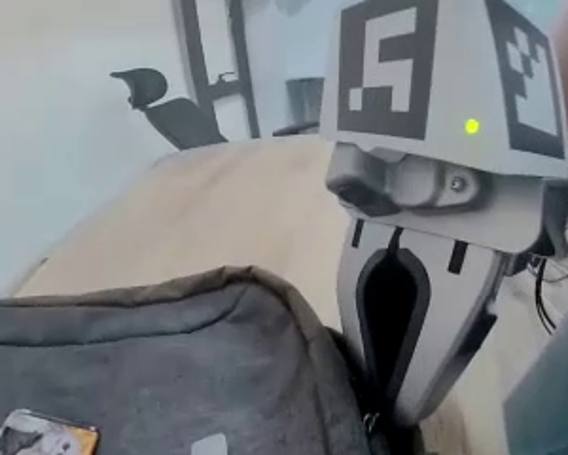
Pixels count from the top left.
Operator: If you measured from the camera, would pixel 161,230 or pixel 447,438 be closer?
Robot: Pixel 447,438.
